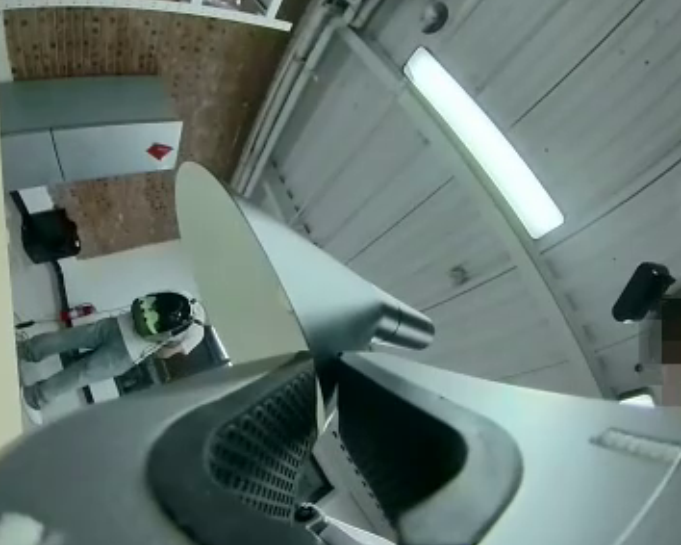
Between pixel (570, 83) and pixel (185, 366), the one lying at greater depth is pixel (185, 366).
The estimated depth of pixel (108, 101) from the camera is 1.32 m.
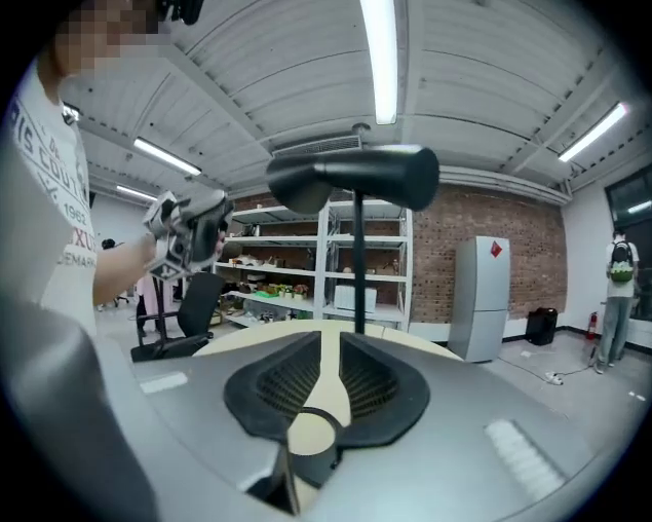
Between pixel (436, 328) and pixel (404, 138), the one lying at greater depth is pixel (436, 328).
The estimated depth of pixel (380, 275) from the camera is 1.54 m.
